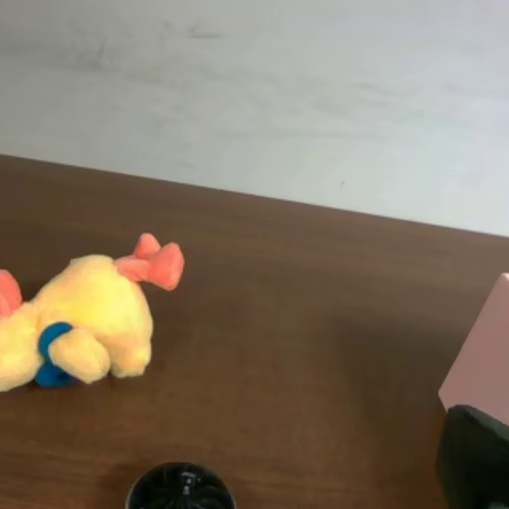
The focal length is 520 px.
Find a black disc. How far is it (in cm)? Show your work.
Position in the image: (182, 506)
Opposite edges: (127, 500), (233, 500)
Size in pixels = 233 − 127 = 106 px
True size ≈ 5.0 cm
Depth = focal length × true size ÷ size in pixels = 520 × 5.0 ÷ 106 = 24.5 cm
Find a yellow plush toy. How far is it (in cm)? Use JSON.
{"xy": [63, 337], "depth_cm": 30.0}
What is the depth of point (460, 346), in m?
0.42
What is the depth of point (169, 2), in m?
0.52
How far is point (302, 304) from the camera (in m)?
0.44
